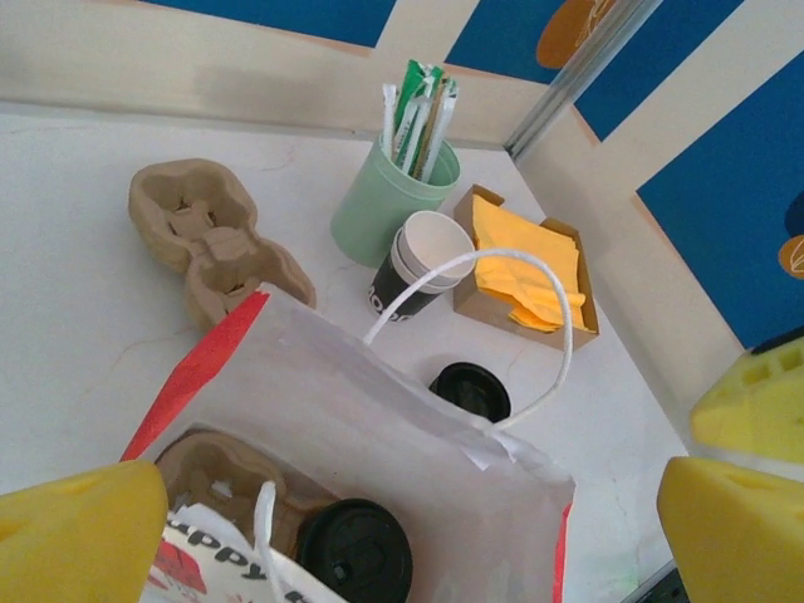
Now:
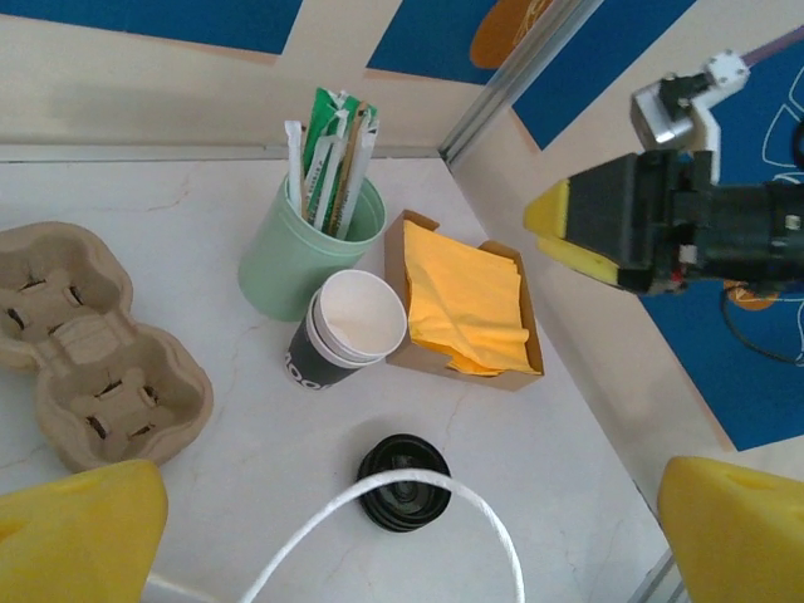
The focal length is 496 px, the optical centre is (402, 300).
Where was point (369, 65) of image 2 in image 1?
[447, 61]
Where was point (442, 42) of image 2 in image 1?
[512, 41]
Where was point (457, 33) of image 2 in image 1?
[525, 33]
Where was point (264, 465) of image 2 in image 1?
hidden
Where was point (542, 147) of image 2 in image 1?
[601, 139]
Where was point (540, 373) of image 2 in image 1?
[595, 332]
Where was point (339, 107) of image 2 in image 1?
[427, 75]
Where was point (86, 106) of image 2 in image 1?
[220, 86]
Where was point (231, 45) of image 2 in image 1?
[336, 38]
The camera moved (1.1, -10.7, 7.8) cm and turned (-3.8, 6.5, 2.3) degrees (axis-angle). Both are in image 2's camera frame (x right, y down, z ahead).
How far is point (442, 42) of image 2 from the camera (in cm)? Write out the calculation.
Match in image 1: (512, 41)
Lens distortion: small
With the camera's turn undone = (512, 41) rotated by (3.8, -6.5, -2.3) degrees = (446, -1)
Disparity in y = -1 − 42 = -43 px
Pixels from centre = -1 − 300 = -301 px
Depth = (focal length × move down − pixels from centre × move ahead) / disparity = (496 × (-10.7) − (-301) × 7.8) / (-43) = (-5307.2 − (-2347.8)) / (-43) = -2959.4 / (-43) = 68.8 cm
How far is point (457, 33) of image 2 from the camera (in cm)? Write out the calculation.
Match in image 1: (525, 33)
Lens distortion: small
With the camera's turn undone = (525, 33) rotated by (3.8, -6.5, -2.3) degrees = (459, -9)
Disparity in y = -9 − 33 = -42 px
Pixels from centre = -9 − 300 = -309 px
Depth = (focal length × move down − pixels from centre × move ahead) / disparity = (496 × (-10.7) − (-309) × 7.8) / (-42) = (-5307.2 − (-2410.2)) / (-42) = -2897 / (-42) = 69.0 cm
